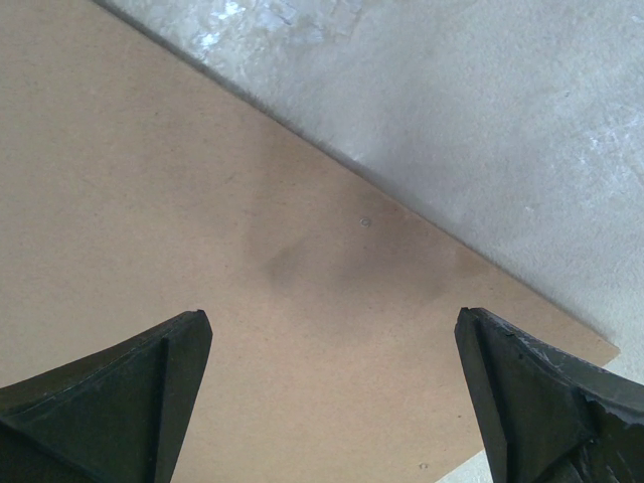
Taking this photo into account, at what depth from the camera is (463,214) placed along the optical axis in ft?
0.508

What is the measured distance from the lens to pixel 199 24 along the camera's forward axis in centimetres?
14.5

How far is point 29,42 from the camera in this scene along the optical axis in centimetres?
16.1

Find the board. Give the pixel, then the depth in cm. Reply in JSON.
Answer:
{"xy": [126, 201], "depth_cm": 18.5}

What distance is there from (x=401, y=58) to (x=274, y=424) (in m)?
0.190

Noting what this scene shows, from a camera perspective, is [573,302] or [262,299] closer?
[573,302]

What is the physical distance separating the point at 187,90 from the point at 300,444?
18.5 cm

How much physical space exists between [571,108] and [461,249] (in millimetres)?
59

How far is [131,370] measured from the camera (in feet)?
0.334

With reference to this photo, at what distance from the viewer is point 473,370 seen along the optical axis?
0.466 ft

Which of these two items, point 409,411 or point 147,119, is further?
point 409,411

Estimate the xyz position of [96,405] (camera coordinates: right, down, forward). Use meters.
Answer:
(-0.045, 0.033, 0.089)

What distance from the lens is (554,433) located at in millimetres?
81

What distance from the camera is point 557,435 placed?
0.260 feet

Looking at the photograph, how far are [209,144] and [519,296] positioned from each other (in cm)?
13.0

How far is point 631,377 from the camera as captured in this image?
0.562ft

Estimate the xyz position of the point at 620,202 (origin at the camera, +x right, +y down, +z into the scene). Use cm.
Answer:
(10.3, -1.3, 14.0)

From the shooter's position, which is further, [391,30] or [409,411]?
[409,411]
